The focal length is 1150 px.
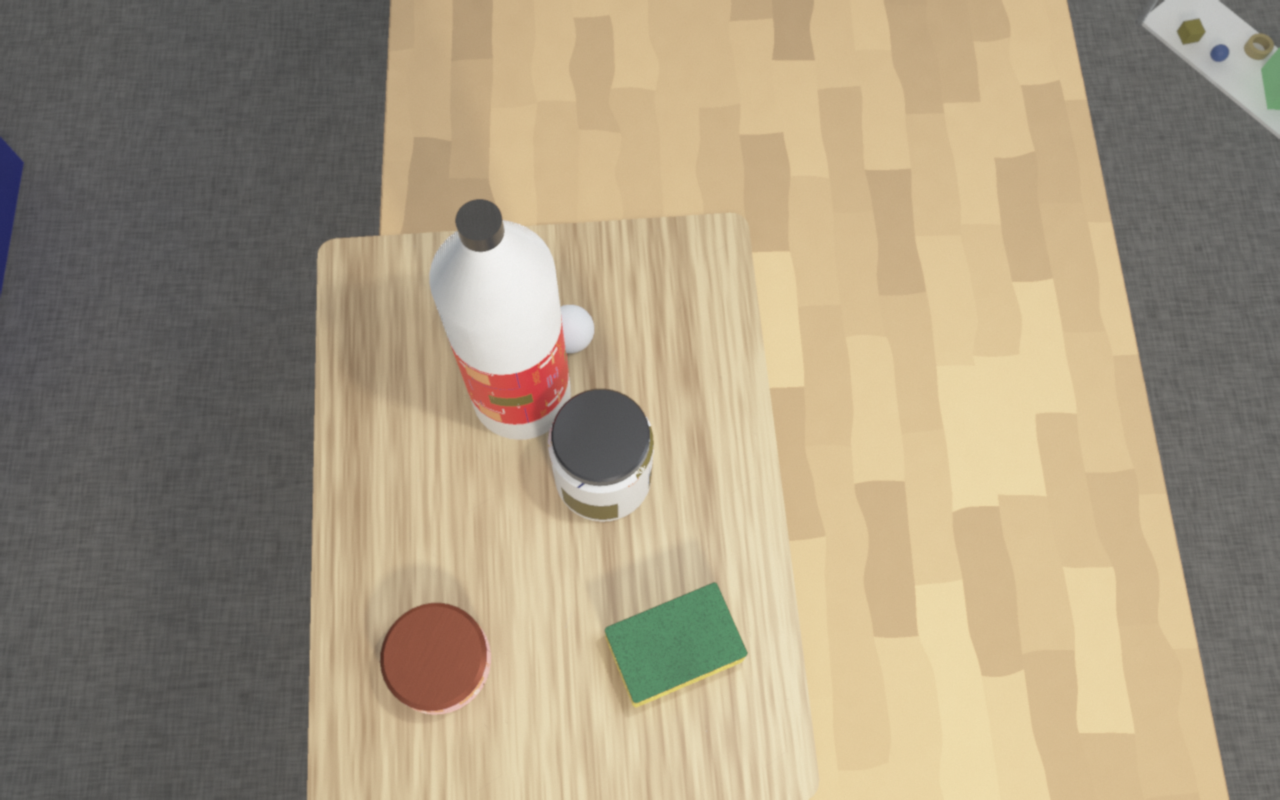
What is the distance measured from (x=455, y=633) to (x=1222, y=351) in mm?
1618

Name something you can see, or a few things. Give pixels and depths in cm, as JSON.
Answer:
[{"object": "jar", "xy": [601, 454], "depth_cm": 88.1}, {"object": "bottle", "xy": [503, 320], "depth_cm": 78.2}]

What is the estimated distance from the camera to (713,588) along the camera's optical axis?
0.924m

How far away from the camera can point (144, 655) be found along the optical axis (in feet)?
5.916

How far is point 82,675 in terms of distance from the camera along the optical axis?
1792mm

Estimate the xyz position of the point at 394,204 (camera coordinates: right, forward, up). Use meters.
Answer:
(-0.233, 1.087, 0.185)

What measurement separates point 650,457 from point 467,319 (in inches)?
7.86

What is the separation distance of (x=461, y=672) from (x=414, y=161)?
49.4cm

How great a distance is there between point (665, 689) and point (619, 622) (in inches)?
2.49

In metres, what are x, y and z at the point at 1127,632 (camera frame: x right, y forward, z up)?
(0.405, 0.953, -0.193)

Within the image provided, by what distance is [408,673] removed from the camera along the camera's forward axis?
0.900m

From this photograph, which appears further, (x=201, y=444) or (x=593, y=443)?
(x=201, y=444)

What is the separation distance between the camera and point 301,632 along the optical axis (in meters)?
1.818

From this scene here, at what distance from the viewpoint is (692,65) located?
45.09 inches

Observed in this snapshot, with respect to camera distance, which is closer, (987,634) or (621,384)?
(987,634)

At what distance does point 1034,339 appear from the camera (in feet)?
3.429

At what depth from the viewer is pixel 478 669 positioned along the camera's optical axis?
2.959 feet

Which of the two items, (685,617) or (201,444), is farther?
(201,444)
